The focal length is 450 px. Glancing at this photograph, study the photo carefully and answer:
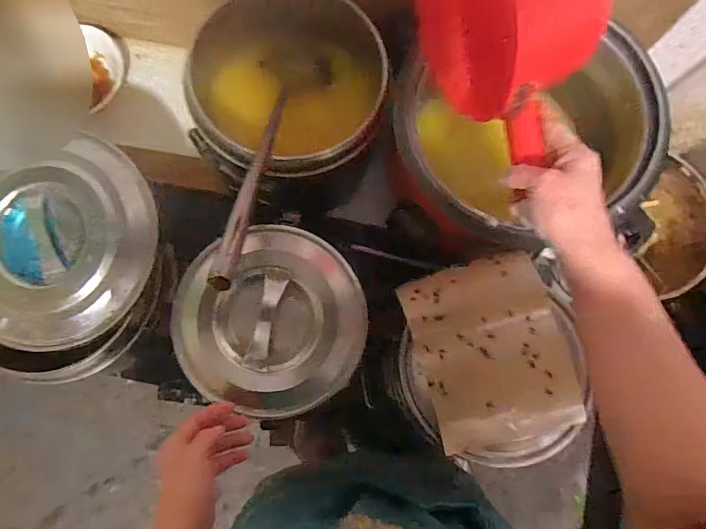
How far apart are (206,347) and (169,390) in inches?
11.26

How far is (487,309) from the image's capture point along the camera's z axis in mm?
528

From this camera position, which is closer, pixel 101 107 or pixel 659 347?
pixel 659 347

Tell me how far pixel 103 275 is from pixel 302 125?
359mm

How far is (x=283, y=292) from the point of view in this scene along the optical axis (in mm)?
508

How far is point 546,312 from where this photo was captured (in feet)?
1.721

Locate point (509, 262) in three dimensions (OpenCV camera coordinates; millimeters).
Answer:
(181, -1, 547)

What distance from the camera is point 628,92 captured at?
60.9cm

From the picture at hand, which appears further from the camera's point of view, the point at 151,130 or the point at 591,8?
the point at 151,130

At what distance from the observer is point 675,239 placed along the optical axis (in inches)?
39.88

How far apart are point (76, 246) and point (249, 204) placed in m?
0.222

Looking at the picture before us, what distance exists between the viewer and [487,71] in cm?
50.9

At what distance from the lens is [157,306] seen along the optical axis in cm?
54.8

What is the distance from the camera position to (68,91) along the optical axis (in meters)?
0.726

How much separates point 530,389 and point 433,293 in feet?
0.484

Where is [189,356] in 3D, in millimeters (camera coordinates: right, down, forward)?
(-186, 106, 500)

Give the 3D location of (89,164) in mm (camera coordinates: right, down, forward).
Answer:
(-311, -118, 517)

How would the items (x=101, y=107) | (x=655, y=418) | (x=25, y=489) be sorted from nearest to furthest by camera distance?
1. (x=655, y=418)
2. (x=101, y=107)
3. (x=25, y=489)

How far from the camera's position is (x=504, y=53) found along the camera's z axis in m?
0.485

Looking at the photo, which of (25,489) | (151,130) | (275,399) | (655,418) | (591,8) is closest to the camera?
(655,418)

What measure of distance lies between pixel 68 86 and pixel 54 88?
24 mm

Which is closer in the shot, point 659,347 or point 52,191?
point 659,347

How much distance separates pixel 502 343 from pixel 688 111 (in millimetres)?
677
